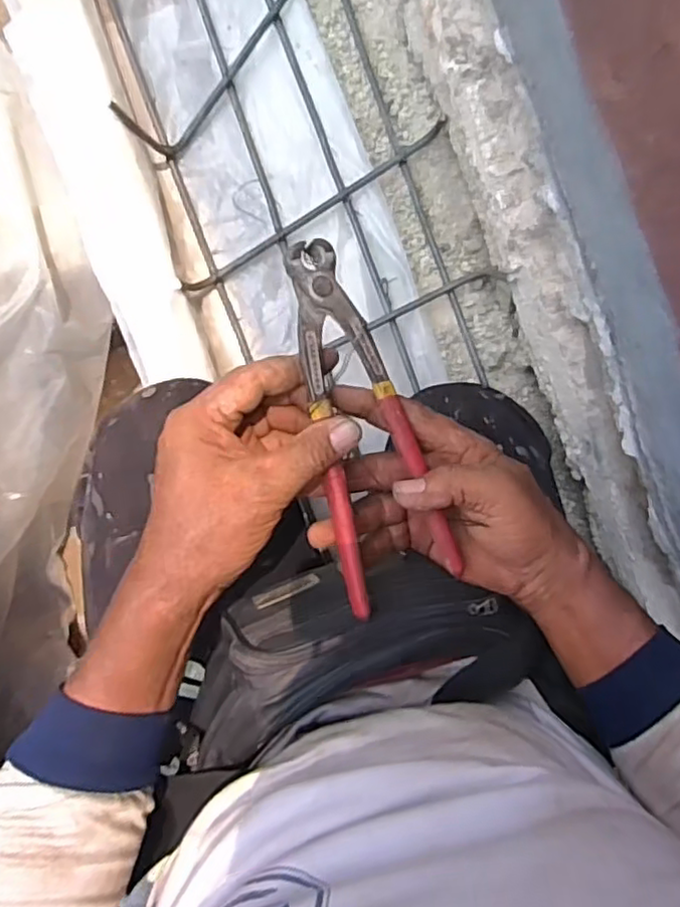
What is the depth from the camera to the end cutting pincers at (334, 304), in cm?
39.3
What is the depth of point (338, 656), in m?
0.39
